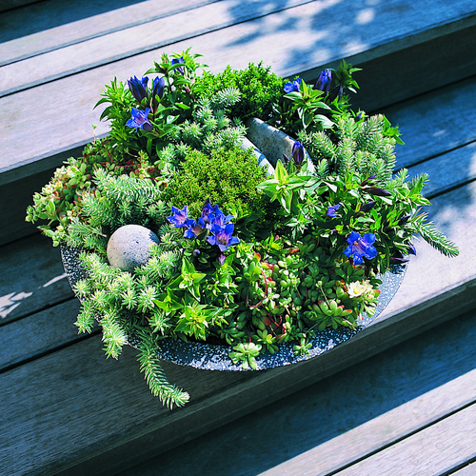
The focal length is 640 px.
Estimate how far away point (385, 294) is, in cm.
70.9
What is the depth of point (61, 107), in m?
0.930
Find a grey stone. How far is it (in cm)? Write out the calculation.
Pixel: (271, 143)
Opposite edges: (247, 126), (314, 171)
Size in pixels = √((314 − 247)² + (171 − 126)²) = 81 px
True size ≈ 10.1 cm
Distance = focal length × true size ÷ size in pixels = 640 × 10.1 ÷ 81 = 79.8 cm
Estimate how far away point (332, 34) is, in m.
1.006
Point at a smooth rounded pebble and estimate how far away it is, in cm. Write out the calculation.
Pixel: (130, 247)
Opposite edges: (109, 263), (150, 230)
Size in pixels = √((150 − 109)² + (263 − 230)²) = 53 px
True size ≈ 5.7 cm
Distance = focal length × true size ÷ size in pixels = 640 × 5.7 ÷ 53 = 68.8 cm
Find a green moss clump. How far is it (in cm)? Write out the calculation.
Pixel: (220, 184)
Opposite edges: (171, 180), (266, 196)
Size in pixels = √((266 − 171)² + (196 − 180)²) = 96 px
True size ≈ 10.7 cm
Distance = focal length × true size ÷ size in pixels = 640 × 10.7 ÷ 96 = 71.3 cm
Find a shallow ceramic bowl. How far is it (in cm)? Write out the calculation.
Pixel: (264, 360)
Opposite edges: (69, 283), (366, 326)
Size in pixels = √((366 − 69)² + (326 − 283)²) = 300 px
True size ≈ 31.6 cm
Distance = focal length × true size ÷ size in pixels = 640 × 31.6 ÷ 300 = 67.4 cm
